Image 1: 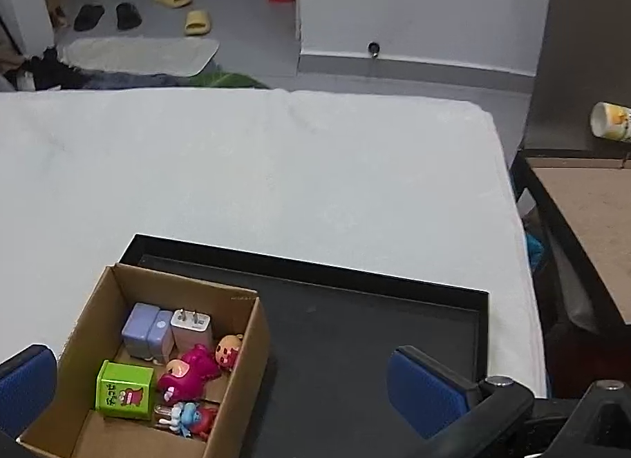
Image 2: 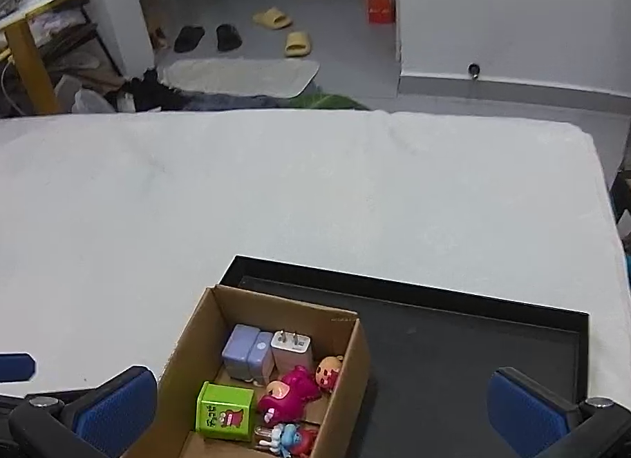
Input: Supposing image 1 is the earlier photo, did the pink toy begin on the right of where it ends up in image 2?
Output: no
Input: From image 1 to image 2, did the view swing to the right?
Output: no
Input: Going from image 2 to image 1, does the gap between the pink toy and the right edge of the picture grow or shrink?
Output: grow
